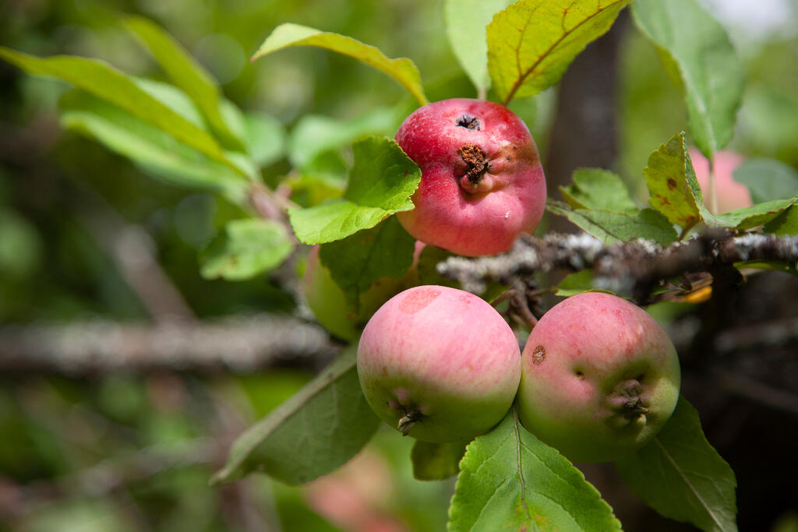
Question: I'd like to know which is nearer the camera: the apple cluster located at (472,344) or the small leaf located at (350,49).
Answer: the apple cluster

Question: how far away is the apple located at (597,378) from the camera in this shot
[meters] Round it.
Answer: roughly 0.24 m

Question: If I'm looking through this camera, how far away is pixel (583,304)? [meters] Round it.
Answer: roughly 0.25 m

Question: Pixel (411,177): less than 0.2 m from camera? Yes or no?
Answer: no

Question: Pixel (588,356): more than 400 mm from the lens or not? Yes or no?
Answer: no

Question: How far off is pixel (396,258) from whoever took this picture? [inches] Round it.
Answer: roughly 11 in

